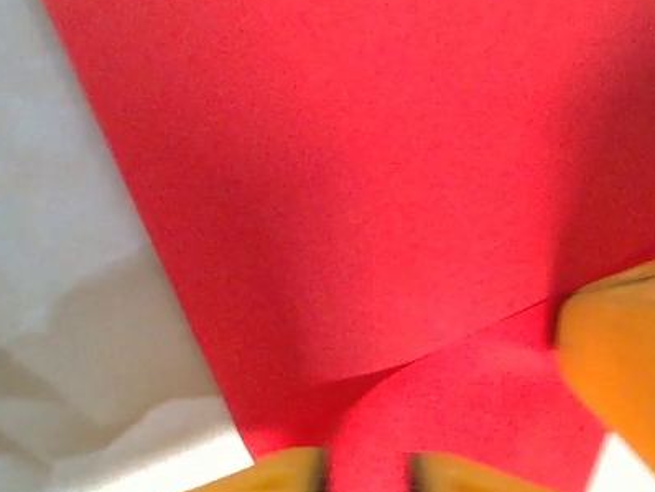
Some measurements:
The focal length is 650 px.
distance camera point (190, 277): 9.9 cm.
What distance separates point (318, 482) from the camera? 8.2 cm.
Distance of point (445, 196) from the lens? 10.9 cm.
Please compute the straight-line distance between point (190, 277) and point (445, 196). 4.4 cm.
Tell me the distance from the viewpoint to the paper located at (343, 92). 10.0 cm.
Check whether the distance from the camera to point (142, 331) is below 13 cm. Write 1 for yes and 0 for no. 1
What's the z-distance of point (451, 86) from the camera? 10.5 cm.
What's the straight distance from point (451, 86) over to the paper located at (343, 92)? 1.9 cm.
